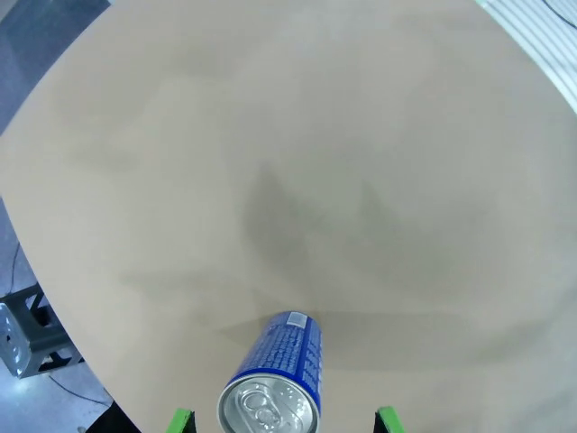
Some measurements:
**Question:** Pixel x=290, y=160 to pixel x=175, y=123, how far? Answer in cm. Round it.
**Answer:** 11

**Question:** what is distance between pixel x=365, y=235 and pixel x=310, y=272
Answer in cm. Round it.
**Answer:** 6

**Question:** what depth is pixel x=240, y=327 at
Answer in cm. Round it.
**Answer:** 31

